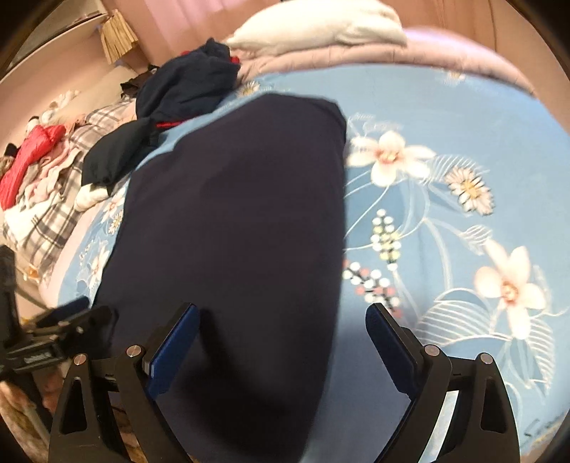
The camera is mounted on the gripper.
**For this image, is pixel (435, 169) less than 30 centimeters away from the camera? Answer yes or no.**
Yes.

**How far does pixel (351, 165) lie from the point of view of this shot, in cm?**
Approximately 24.5 centimeters.

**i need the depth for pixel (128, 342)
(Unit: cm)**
Approximately 12.5 centimeters.

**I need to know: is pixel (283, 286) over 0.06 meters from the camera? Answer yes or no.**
Yes.

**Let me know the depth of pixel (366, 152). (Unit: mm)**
Approximately 247 millimeters.

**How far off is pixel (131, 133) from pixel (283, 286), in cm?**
Approximately 60.2 centimeters.

